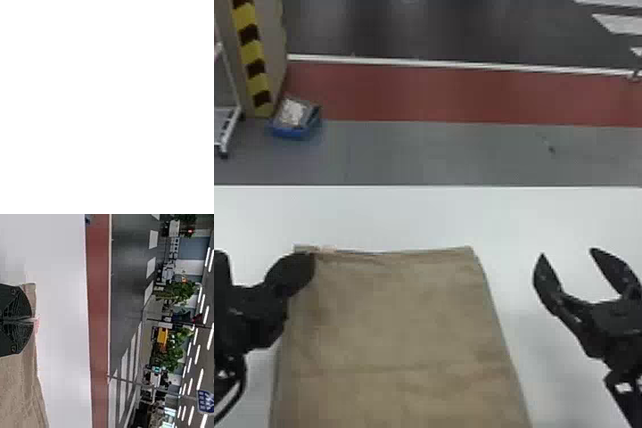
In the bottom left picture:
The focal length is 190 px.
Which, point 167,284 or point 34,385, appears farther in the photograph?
point 167,284

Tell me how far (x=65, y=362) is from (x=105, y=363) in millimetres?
3220

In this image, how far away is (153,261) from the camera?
285.01 inches

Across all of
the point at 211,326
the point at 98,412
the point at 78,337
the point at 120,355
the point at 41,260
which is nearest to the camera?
the point at 41,260

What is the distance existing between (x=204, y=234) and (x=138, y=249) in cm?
1089.8

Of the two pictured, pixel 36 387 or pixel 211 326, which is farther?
pixel 211 326

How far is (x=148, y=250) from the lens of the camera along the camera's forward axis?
20.127ft

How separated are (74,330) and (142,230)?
522.7cm

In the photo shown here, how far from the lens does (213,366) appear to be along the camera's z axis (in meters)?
7.35

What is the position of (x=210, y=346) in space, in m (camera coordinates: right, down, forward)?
(4.368, 1.073, 8.338)

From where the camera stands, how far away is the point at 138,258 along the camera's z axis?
4.90 meters

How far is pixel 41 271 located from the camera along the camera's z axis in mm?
276

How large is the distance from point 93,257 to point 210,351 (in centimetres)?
782.4

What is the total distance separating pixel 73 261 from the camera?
35.5 cm

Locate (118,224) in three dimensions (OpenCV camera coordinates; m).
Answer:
(0.176, -1.562, 3.108)

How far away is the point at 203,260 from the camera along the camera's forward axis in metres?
13.73

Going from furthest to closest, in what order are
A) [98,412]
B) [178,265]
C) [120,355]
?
[178,265], [120,355], [98,412]

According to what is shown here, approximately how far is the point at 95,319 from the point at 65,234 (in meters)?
2.45

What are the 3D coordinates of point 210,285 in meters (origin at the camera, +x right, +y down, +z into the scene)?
(5.480, -1.914, 10.445)

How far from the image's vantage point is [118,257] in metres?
3.43

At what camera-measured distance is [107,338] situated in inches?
133.88

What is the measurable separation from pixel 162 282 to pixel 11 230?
9.52 m

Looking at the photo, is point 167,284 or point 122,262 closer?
point 122,262
